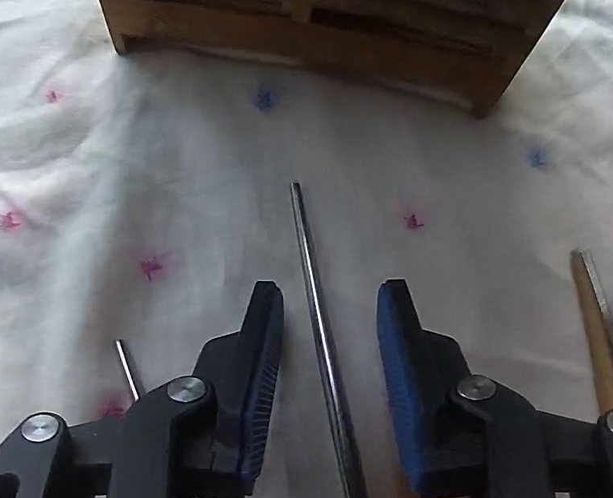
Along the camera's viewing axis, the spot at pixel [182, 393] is 8.4 centimetres out.
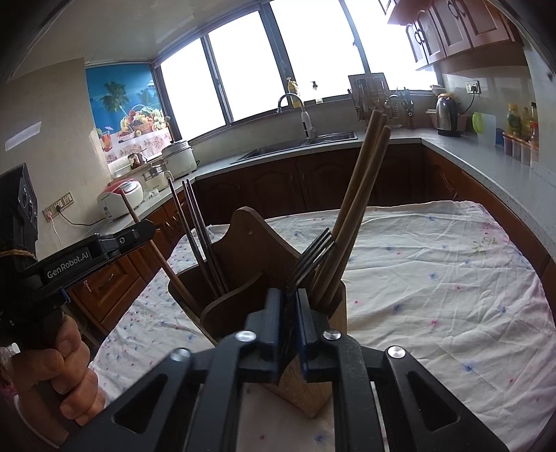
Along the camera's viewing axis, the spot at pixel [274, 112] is 158.4 centimetres out.
